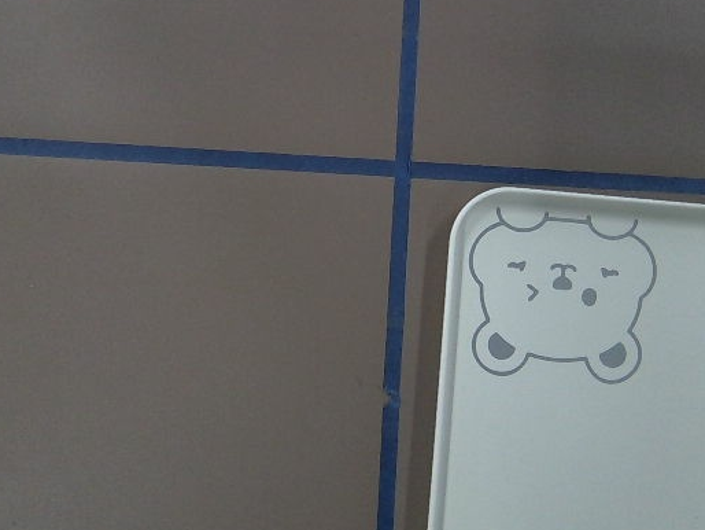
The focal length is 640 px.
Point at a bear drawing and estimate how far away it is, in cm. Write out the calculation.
Position in the image: (563, 283)
Opposite edges: (480, 290), (641, 304)
Size in pixels = √((641 - 480)² + (304 - 290)²) = 162 px
Physical size ≈ 9.8 cm
Depth = focal length × physical size / size in pixels = 640 × 9.8 / 162 = 38.7 cm
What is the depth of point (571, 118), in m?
0.385
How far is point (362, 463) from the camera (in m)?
0.374
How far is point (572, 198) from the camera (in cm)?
37.7
